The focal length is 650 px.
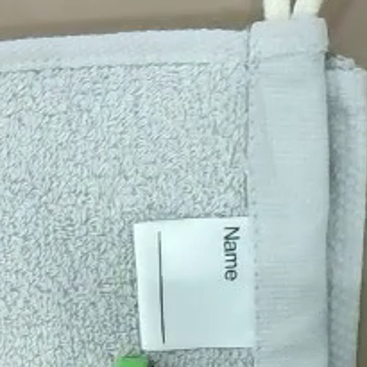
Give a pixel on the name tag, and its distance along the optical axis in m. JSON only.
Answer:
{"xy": [194, 283], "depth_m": 0.149}

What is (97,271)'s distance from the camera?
15.6 cm

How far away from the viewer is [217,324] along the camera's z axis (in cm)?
14.9

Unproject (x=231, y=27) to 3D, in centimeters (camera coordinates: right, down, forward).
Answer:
(1.0, -3.5, 14.3)

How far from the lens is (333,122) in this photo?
138 millimetres

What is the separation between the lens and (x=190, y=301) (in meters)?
0.15

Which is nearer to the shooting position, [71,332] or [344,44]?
[344,44]

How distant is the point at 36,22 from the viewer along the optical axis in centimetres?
15.2

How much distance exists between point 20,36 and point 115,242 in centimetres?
5.5

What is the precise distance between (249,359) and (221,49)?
7.2 centimetres

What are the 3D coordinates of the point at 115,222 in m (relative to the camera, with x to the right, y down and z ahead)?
(-0.016, 0.009, 0.153)

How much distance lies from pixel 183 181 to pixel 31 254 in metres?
0.04

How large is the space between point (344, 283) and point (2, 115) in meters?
0.09

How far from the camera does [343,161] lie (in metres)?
0.14

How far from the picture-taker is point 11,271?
161 mm

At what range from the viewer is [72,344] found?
6.31 inches
